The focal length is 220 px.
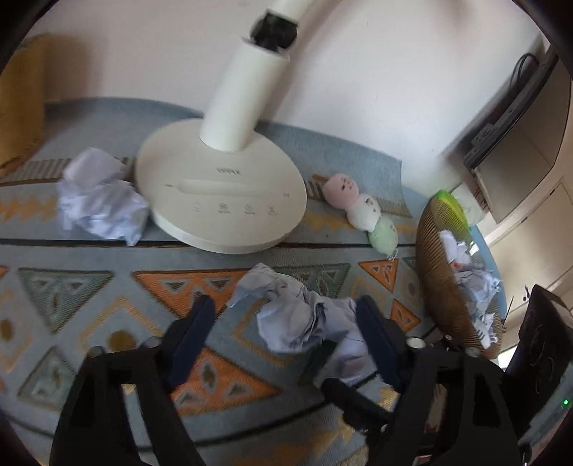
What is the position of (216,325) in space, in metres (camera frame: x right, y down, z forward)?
(-0.040, 0.052, 0.121)

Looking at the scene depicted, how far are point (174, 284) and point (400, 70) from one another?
351 millimetres

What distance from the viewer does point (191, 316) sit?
0.085 meters

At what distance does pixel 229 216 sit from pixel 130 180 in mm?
89

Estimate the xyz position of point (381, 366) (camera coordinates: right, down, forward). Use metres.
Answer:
(0.039, 0.051, 0.071)

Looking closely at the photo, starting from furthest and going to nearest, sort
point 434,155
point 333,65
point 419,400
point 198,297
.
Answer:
point 434,155 > point 333,65 > point 198,297 > point 419,400

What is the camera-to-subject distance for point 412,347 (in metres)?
0.065

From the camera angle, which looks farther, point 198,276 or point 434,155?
point 434,155

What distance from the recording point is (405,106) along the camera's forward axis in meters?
0.259

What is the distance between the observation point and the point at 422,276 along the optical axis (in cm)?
22.2

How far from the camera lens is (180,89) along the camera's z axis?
177 mm

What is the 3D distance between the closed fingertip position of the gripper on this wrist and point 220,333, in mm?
45

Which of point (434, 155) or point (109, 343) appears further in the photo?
point (434, 155)

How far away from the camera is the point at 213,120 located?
160 millimetres

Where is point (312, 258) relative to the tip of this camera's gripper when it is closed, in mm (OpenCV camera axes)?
(24, -19, 57)

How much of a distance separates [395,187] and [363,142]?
111mm

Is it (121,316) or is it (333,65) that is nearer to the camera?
(121,316)

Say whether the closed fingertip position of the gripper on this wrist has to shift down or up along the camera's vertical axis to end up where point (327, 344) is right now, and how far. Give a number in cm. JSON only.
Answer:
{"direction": "down", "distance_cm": 4.3}

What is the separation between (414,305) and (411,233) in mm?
143

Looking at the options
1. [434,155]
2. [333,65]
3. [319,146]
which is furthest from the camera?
[434,155]

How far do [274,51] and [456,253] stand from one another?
0.363m

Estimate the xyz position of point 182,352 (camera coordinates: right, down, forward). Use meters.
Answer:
(-0.038, 0.043, 0.069)

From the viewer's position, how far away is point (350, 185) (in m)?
0.231

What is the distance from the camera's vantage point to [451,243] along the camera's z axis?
10.91 inches

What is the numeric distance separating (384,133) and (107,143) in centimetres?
37.8

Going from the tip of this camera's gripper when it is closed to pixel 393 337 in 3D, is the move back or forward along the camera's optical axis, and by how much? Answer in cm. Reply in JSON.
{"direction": "back", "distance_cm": 5.9}

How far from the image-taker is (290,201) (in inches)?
7.39
